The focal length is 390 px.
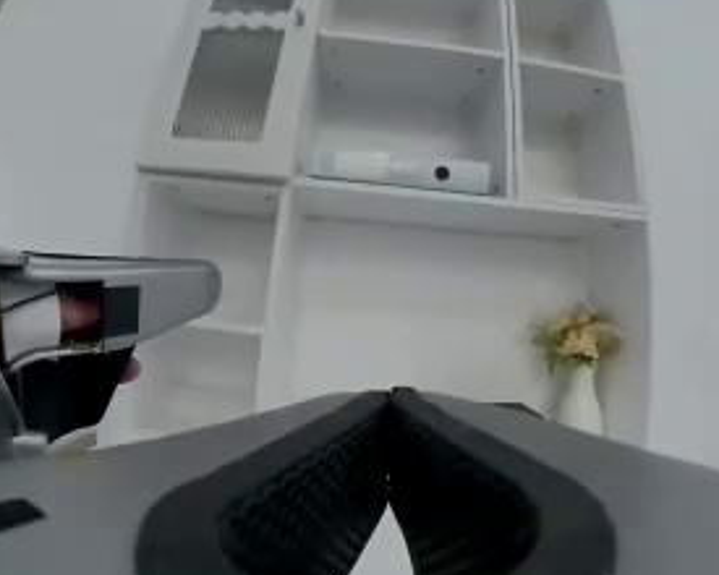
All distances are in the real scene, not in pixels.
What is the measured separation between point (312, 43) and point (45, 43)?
39.62 inches

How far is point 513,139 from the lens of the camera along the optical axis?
2.175 feet

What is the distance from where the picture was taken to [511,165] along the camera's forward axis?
66.0 centimetres

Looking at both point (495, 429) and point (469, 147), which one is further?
point (469, 147)

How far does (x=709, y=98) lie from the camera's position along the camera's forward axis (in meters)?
0.914

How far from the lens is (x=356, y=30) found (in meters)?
0.926

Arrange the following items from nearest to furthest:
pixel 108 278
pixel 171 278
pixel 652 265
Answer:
pixel 108 278 < pixel 171 278 < pixel 652 265

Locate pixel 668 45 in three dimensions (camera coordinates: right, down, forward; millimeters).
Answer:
(1040, -758, 923)

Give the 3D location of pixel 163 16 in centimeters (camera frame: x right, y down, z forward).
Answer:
(-59.8, -75.4, 91.7)

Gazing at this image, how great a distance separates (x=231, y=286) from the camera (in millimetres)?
883

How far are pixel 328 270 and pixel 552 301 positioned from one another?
1.732 feet

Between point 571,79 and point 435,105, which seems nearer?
point 571,79

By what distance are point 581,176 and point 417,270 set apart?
48.5 centimetres

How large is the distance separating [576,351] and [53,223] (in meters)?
1.281

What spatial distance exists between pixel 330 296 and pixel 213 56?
0.558 metres

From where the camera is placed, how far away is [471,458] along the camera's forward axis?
0.080 metres

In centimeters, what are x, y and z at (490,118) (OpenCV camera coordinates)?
(27.7, -34.9, 74.8)

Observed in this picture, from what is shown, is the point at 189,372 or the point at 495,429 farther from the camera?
the point at 189,372

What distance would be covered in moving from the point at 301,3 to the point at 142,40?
23.23 inches

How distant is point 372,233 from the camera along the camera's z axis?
887mm

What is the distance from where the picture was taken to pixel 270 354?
656 mm

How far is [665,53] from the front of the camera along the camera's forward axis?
0.920 meters

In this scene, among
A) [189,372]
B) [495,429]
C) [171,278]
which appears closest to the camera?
[495,429]
